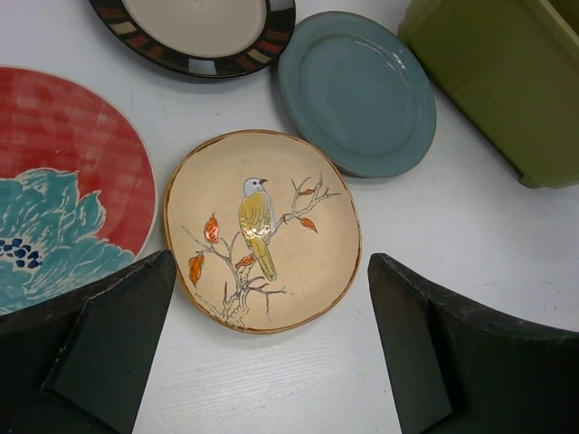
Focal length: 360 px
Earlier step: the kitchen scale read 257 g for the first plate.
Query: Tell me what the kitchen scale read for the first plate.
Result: The scale read 257 g.
Query: Which sits in front relative to the camera, pixel (153, 157) or pixel (479, 146)?
Result: pixel (153, 157)
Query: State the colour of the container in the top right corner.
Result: Olive green.
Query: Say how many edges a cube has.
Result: A cube has 12 edges.
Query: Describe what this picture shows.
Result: Several decorated and plain plates lie on a white surface beside a green container, with dark gripper fingers at the bottom.
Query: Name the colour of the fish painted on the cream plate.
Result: It's a bird, not a fish.
Query: What's the distance from my viewpoint to the red-teal floral plate at pixel (63, 181)? [inches] No need to be exact.
Result: about 12 inches
Query: So which is further, the tan bird plate at pixel (262, 231) or pixel (147, 316)?
Result: the tan bird plate at pixel (262, 231)
